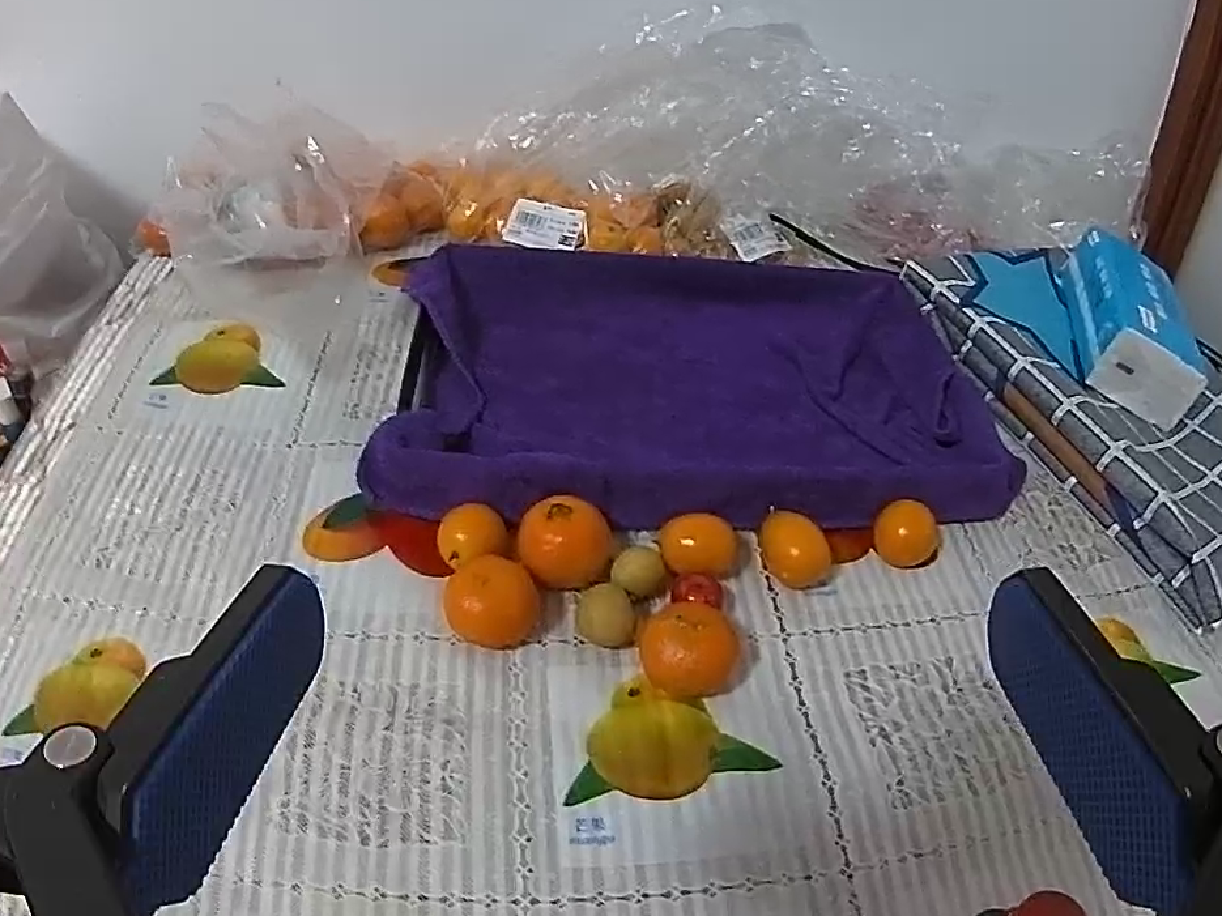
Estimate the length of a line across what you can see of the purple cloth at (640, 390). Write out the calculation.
Real span ≈ 33.5 cm
Edges: (422, 379), (987, 409)
Apparent span = sqrt((987 - 422)^2 + (409 - 379)^2) = 566 px
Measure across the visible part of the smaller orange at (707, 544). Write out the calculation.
Real span ≈ 3.7 cm
Edges: (658, 544), (737, 544)
Apparent span = 737 - 658 = 79 px
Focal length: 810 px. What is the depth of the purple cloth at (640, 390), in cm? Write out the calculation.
Depth = focal length * real span / apparent span = 810 * 33.5 / 566 = 47.9 cm
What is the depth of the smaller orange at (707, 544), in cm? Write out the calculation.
Depth = focal length * real span / apparent span = 810 * 3.7 / 79 = 37.9 cm
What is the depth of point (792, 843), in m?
0.264
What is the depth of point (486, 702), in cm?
30.3
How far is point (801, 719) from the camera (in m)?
0.315
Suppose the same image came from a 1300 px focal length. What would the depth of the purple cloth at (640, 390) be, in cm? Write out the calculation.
Depth = focal length * real span / apparent span = 1300 * 33.5 / 566 = 76.9 cm
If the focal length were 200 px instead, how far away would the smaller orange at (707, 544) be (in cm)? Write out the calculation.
Depth = focal length * real span / apparent span = 200 * 3.7 / 79 = 9.4 cm
